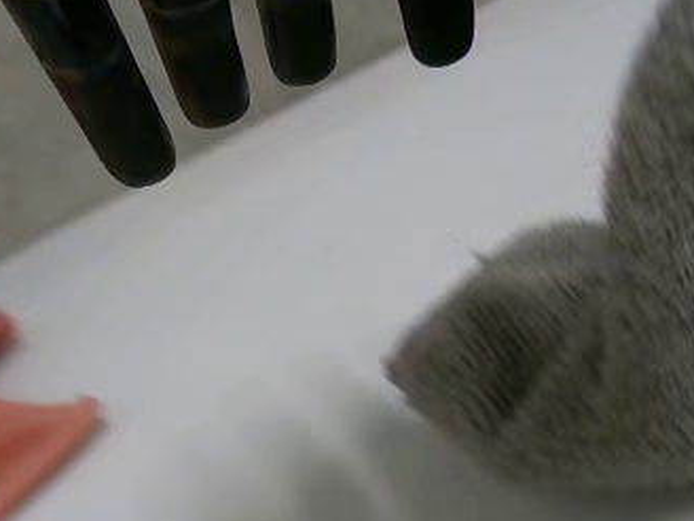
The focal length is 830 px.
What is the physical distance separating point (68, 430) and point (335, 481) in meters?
0.124

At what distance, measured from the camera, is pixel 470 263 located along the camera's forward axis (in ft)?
0.982

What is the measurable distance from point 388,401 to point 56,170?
49.5 cm

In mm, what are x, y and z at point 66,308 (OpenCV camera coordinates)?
(-148, 27, 462)

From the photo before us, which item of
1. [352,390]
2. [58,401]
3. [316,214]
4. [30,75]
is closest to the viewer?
[352,390]

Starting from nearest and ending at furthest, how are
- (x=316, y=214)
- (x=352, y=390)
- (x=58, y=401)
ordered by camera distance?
(x=352, y=390) → (x=58, y=401) → (x=316, y=214)

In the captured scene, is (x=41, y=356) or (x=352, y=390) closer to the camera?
(x=352, y=390)

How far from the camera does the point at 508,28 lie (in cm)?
62.3

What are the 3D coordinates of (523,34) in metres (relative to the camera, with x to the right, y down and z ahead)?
(0.124, -0.157, 0.586)

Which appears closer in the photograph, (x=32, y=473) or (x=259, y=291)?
(x=32, y=473)

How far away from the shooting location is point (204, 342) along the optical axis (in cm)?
34.0

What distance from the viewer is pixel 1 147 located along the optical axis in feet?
2.135

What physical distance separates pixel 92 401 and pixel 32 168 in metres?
0.396

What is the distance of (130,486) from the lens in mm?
264

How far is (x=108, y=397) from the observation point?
33.0cm

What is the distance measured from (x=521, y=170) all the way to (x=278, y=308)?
11.9 cm

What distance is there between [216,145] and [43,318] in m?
0.273

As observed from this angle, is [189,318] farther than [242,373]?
Yes

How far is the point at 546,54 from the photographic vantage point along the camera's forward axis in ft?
1.668

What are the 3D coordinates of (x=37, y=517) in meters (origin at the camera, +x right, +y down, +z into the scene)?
(-0.098, 0.082, 0.269)

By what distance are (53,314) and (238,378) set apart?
20.1 centimetres

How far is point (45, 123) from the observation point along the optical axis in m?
0.660

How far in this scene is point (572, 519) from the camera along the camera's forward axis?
171mm
